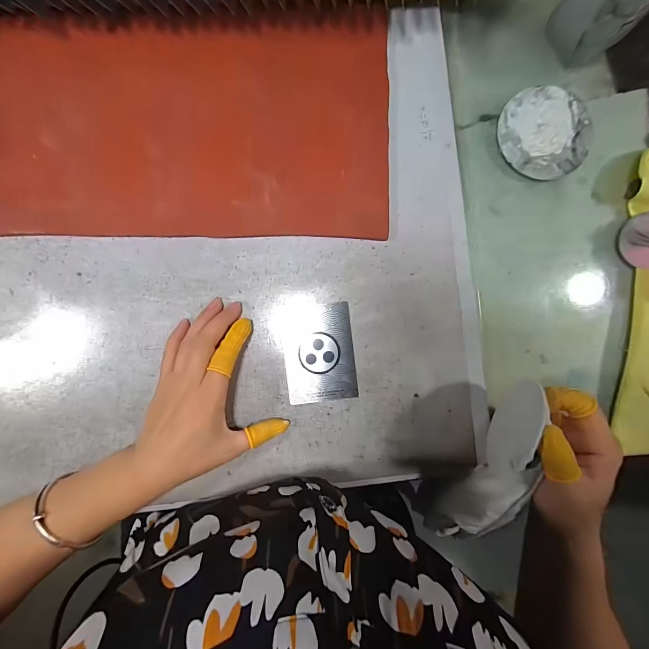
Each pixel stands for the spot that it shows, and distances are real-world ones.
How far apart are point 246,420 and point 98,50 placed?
1.176 ft

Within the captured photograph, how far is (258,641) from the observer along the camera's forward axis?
0.13 m

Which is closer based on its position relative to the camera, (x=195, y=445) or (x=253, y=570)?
(x=253, y=570)

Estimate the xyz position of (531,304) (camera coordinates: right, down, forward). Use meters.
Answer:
(0.192, -0.018, 0.292)

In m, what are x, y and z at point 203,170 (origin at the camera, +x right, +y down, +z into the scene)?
(-0.106, -0.136, 0.278)

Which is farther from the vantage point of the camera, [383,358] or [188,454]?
[383,358]

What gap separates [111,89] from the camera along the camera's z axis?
28.3cm

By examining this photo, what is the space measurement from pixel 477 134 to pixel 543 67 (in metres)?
0.09

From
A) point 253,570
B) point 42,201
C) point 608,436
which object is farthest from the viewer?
point 42,201

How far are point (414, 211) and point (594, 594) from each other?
343mm

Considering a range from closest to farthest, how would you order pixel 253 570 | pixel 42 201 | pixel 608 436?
pixel 253 570 < pixel 608 436 < pixel 42 201

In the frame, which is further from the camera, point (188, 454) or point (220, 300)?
point (220, 300)

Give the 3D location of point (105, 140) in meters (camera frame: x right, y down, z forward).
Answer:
(-0.197, -0.165, 0.283)

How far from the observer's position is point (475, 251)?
29.1cm

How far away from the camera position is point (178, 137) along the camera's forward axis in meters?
0.28

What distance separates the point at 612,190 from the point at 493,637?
36.3 centimetres

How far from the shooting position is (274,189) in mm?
280

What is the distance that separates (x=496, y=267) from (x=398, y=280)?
3.72 inches

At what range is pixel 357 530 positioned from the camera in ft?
0.63

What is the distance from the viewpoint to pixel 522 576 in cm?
29.4

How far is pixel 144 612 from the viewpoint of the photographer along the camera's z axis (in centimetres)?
14.3

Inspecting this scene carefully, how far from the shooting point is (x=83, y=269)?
287mm

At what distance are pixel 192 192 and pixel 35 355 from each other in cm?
20.6
